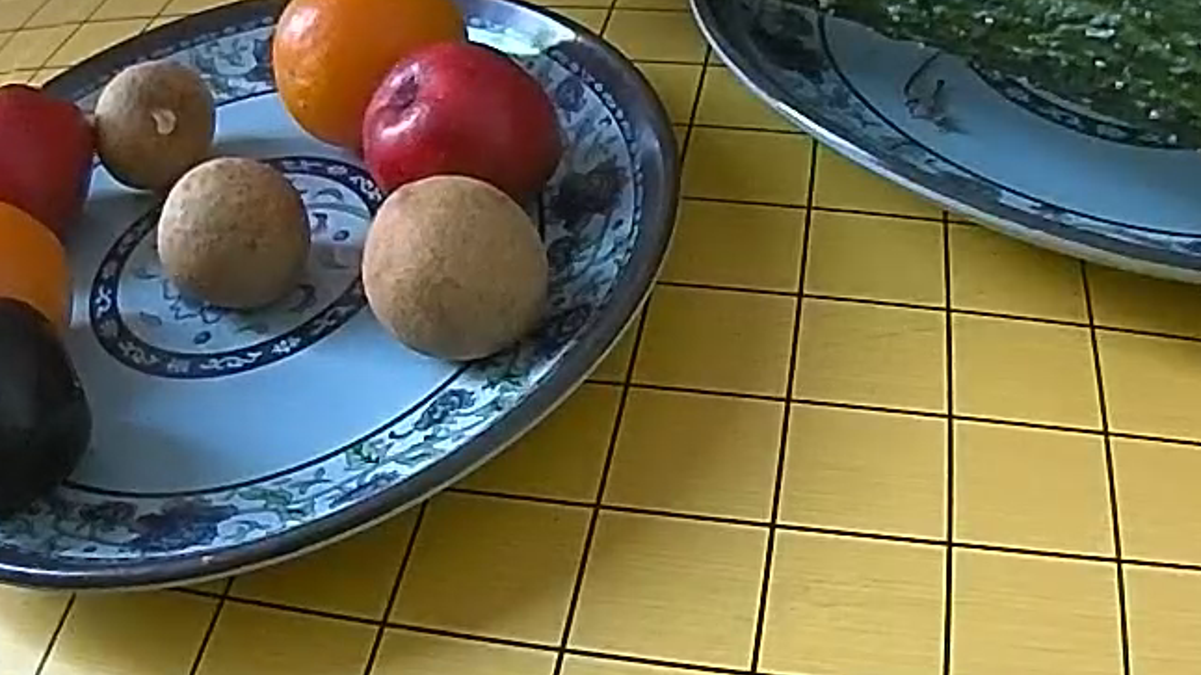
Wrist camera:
**Question:** Which side of centre, left or right, is the only one the blue patterned plate seen at x=1040, y=170 is present in?
**Answer:** right

**Question:** If the image centre were the origin and the x-axis pointed left, would the blue patterned plate seen at x=1040, y=170's x value be negative or positive?
**Answer:** negative

